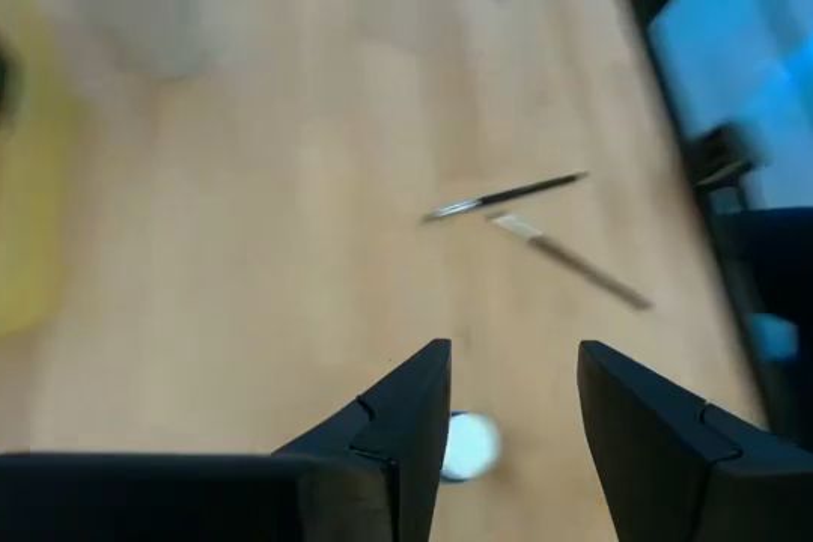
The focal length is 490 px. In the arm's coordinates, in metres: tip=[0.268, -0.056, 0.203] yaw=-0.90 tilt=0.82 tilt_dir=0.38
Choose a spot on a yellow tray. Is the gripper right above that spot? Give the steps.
Yellow tray: at (15, 211)
Going straight down, the gripper lands at: (384, 445)
Gap right in the picture: about -0.225 m
Gap up in the picture: about 0.124 m
Picture right, in the arm's axes = (cos(yaw), sin(yaw)) = (cos(-0.90), sin(-0.90)) = (0.622, -0.783)
Picture up, in the arm's axes = (-sin(yaw), cos(yaw)) = (0.783, 0.622)
Move = gap right * picture right + gap up * picture up = -0.225 * (0.622, -0.783) + 0.124 * (0.783, 0.622) = (-0.043, 0.253) m
Goal = tip + move = (0.268, -0.056) + (-0.043, 0.253) = (0.225, 0.197) m
Length of the move = sqrt((-0.043)^2 + 0.253^2) = 0.257 m
Lined up (within 0.02 m)? 0.257 >= 0.02, so no
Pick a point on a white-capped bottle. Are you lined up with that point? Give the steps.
White-capped bottle: at (467, 446)
Going straight down, the gripper lands at: (384, 445)
Gap right in the picture: about 0.024 m
Gap up in the picture: about -0.008 m
Picture right, in the arm's axes = (cos(yaw), sin(yaw)) = (cos(-0.90), sin(-0.90)) = (0.622, -0.783)
Picture up, in the arm's axes = (-sin(yaw), cos(yaw)) = (0.783, 0.622)
Move = gap right * picture right + gap up * picture up = 0.024 * (0.622, -0.783) + (-0.008) * (0.783, 0.622) = (0.009, -0.024) m
Goal = tip + move = (0.268, -0.056) + (0.009, -0.024) = (0.277, -0.080) m
Length of the move = sqrt(0.009^2 + (-0.024)^2) = 0.026 m
Lined up (within 0.02 m)? 0.026 >= 0.02, so no
